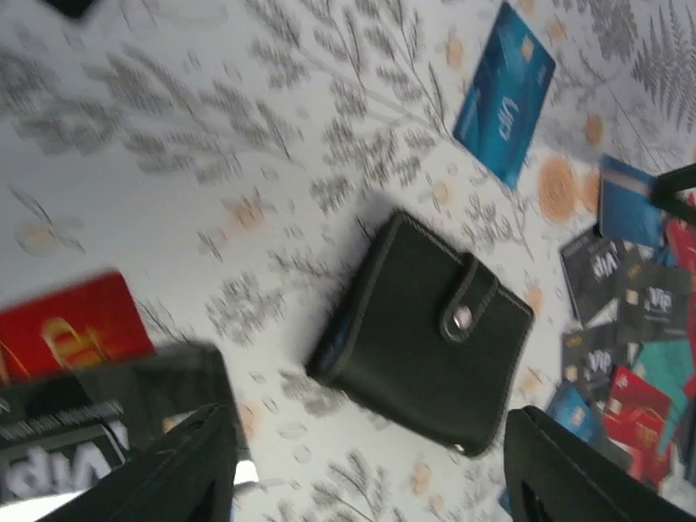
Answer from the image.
The surface at (101, 148) is at a depth of 143mm.
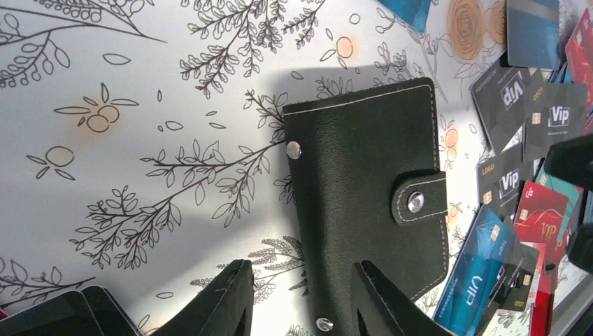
The surface at (80, 32) is at a depth of 80mm.
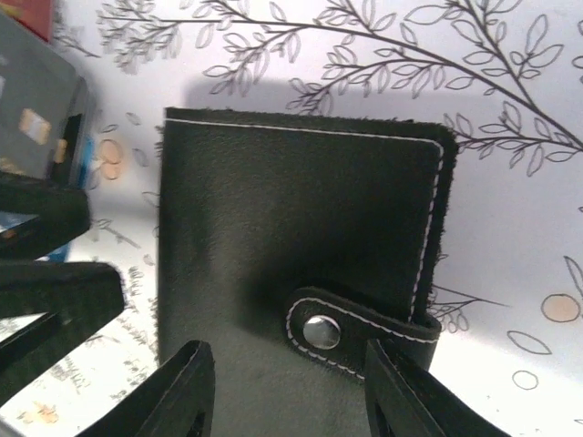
The surface at (369, 198) is at a depth of 89mm.
